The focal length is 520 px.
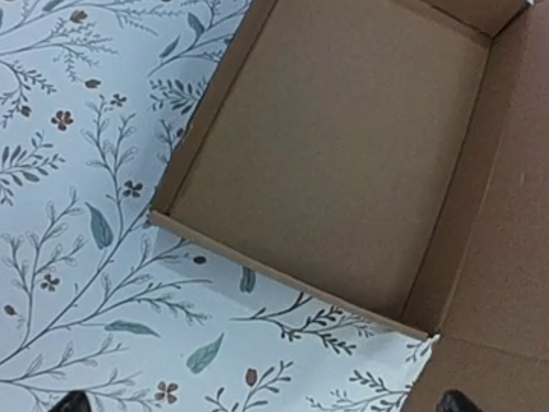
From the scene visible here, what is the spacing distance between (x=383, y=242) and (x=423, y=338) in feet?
0.268

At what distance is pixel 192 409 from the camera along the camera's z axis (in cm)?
30.6

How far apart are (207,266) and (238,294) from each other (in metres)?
0.027

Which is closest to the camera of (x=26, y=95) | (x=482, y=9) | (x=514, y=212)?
(x=514, y=212)

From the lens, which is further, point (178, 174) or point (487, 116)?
point (487, 116)

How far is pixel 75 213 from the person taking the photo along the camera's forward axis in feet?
1.109

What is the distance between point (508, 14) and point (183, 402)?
0.383 meters

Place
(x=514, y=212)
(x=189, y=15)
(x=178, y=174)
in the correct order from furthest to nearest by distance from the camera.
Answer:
(x=189, y=15), (x=178, y=174), (x=514, y=212)

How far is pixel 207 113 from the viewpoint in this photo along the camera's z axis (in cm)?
34.6

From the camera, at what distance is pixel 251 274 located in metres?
0.348

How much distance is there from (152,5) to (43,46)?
103mm

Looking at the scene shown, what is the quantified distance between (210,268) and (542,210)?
211mm

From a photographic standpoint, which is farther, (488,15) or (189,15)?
(189,15)

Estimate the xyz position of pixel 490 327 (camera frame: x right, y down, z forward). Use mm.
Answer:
(118, 69, 265)

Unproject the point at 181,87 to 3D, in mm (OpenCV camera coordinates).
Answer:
(-73, -92, 394)

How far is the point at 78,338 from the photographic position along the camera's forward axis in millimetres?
308

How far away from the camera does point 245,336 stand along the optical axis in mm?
331

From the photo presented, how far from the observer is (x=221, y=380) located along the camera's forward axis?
31.7 cm

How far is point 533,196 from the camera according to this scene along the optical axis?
0.914 feet

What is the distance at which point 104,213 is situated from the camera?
0.343 meters

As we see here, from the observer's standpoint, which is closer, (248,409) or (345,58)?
(248,409)

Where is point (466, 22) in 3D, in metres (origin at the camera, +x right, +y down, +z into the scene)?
(0.170, -0.159, 0.414)

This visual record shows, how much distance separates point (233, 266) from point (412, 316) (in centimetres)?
12.6
